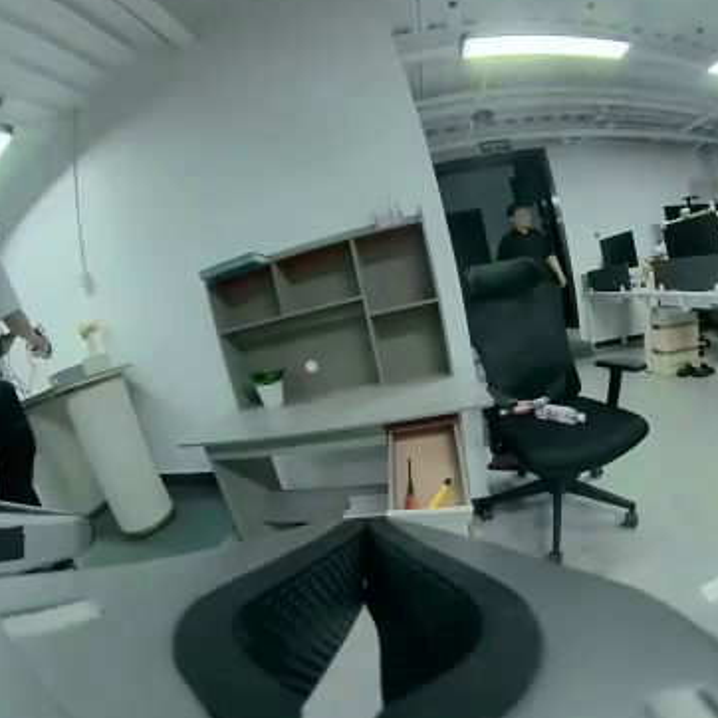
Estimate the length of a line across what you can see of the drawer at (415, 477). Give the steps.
Actual size ≈ 20.4 cm
Edge pixels: (389, 477), (465, 477)
Size in the image = 465 - 389 = 76 px
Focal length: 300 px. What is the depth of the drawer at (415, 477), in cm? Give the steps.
Distance from the camera = focal length × actual size / size in the image = 300 × 20.4 / 76 = 80.5 cm
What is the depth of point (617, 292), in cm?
238.1
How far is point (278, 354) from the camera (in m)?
1.256
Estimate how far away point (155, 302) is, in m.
1.297
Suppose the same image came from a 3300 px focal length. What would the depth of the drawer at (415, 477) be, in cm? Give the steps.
Distance from the camera = focal length × actual size / size in the image = 3300 × 20.4 / 76 = 885.8 cm
